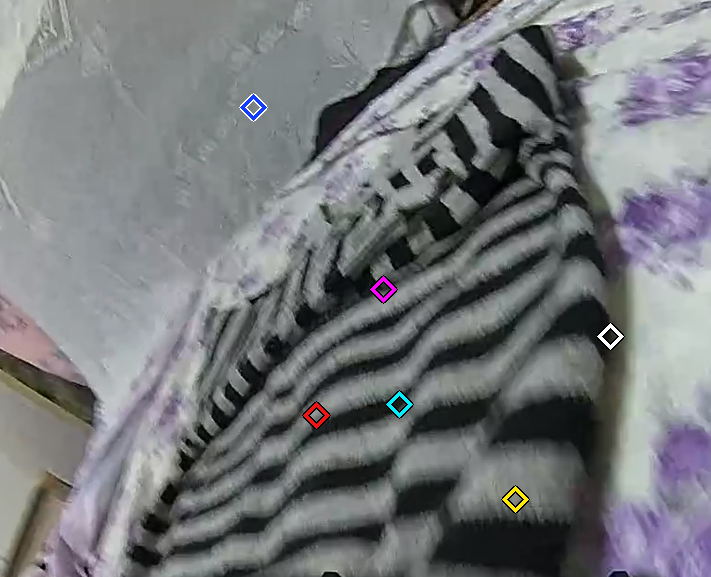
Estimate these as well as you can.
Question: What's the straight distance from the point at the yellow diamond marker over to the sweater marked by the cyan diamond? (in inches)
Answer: 3.3 inches.

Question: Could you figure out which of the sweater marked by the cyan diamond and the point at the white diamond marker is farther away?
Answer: The sweater marked by the cyan diamond.

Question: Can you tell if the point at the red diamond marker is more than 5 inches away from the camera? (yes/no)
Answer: Yes.

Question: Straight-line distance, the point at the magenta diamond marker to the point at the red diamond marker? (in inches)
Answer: 2.9 inches.

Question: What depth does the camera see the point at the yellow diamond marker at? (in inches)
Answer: 4.6 inches.

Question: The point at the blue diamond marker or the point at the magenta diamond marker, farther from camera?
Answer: The point at the blue diamond marker.

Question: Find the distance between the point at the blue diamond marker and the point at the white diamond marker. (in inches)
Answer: 32.6 inches.

